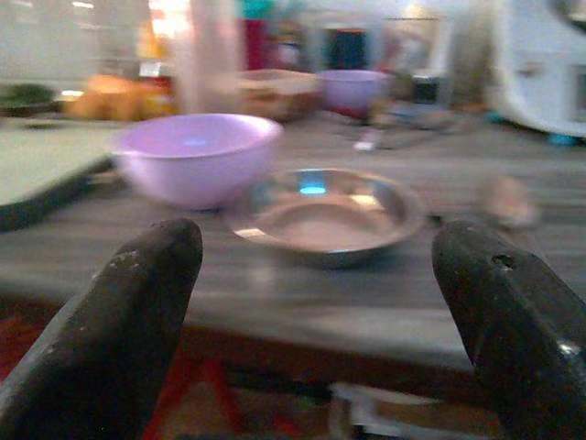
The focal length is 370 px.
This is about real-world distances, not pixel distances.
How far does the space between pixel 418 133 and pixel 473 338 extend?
1.736ft

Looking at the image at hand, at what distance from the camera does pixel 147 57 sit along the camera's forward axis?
54.3 centimetres

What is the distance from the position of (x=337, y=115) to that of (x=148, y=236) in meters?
0.585

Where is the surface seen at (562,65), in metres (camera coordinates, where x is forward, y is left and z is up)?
(0.511, -0.367, 0.213)

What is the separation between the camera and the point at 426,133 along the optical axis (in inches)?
22.15

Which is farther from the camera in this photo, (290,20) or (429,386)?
(290,20)

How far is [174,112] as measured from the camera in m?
0.572

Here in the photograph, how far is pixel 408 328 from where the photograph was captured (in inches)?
8.48

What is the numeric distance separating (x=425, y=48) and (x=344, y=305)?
0.652m

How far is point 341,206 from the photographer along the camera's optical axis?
0.327m

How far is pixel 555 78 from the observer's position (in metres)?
0.509

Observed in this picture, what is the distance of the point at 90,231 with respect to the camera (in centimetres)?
32.2

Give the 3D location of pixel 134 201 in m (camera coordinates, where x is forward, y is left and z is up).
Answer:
(0.370, 0.167, 0.017)

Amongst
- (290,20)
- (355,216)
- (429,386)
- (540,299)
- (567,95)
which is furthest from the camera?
(290,20)

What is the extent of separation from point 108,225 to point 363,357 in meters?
0.252

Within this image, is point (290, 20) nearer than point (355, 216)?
No

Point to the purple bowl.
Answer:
[194, 154]

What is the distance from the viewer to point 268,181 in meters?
0.327
